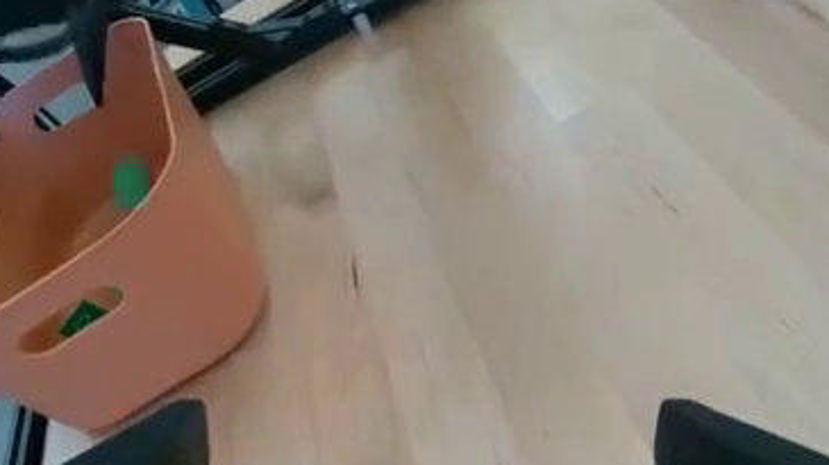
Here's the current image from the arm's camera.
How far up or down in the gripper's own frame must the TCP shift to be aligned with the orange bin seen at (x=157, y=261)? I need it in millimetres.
53 mm down
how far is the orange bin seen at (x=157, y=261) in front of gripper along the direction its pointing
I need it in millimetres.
251 mm
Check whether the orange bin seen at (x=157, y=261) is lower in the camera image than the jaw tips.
no
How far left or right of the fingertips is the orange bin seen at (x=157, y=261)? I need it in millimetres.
113 mm left
